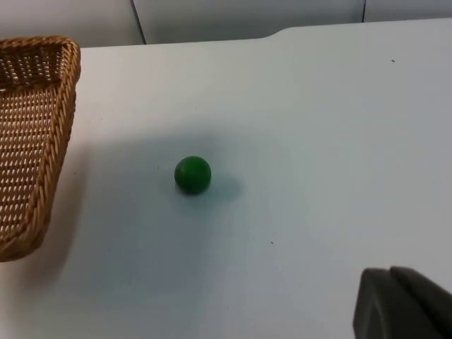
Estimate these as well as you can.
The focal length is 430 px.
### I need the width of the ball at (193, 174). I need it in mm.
43 millimeters

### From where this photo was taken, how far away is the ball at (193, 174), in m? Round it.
0.50 meters

